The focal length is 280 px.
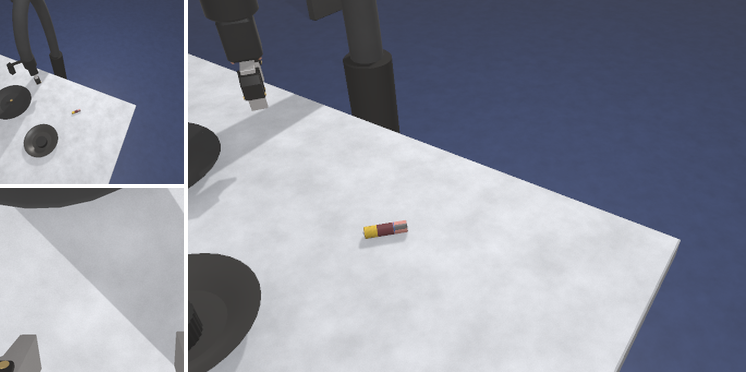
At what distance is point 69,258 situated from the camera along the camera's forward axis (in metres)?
0.203

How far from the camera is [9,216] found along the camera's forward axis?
195 mm

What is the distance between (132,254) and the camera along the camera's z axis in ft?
0.654

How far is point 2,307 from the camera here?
22.1 centimetres

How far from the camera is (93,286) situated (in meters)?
0.210

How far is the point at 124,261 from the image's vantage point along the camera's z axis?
202 millimetres

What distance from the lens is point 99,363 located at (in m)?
0.236
